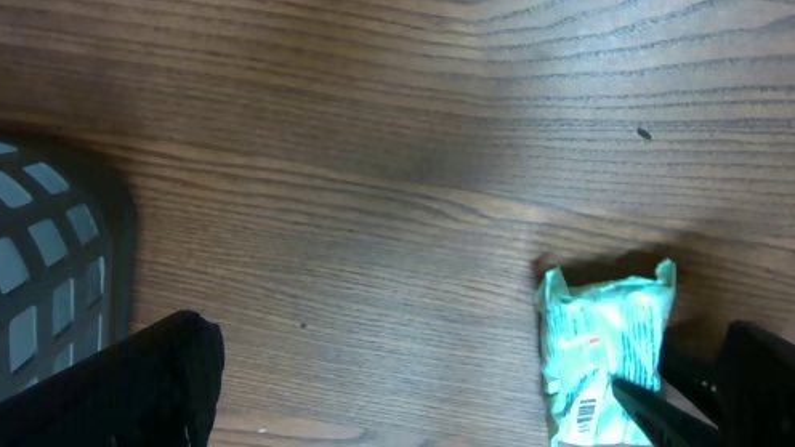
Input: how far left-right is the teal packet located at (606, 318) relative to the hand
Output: Right 7.4 centimetres.
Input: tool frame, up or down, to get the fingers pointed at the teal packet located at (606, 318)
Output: Down.
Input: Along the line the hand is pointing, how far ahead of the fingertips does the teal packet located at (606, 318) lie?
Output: 13.4 centimetres.
